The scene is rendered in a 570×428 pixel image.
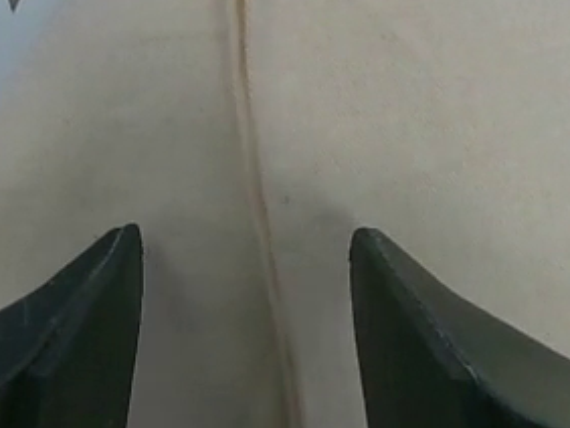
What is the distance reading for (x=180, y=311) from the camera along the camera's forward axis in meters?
0.180

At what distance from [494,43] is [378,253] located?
0.237ft

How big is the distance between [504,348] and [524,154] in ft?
0.314

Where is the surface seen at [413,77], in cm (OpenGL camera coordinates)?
(2.8, 3.0, -17.5)

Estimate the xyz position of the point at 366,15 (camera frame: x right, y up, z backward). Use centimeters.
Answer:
(1.8, 4.4, -17.4)

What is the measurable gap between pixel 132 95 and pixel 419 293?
0.090m

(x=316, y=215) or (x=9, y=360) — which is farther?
(x=316, y=215)

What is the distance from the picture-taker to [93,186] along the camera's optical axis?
6.84 inches

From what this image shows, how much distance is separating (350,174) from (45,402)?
103 millimetres

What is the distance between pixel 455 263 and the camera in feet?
0.584

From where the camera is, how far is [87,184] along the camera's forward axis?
17.4cm

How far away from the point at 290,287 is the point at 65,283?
0.072 m

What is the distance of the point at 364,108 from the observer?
17.4 centimetres

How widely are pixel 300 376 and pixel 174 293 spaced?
33mm

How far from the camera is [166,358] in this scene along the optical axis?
0.596 feet

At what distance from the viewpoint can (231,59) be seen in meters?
0.172

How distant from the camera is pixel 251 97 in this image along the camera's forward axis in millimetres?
172

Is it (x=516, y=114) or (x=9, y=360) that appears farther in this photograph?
(x=516, y=114)

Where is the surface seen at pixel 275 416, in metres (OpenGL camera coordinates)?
(-0.002, -0.046, -0.184)

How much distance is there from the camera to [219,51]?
17.2cm
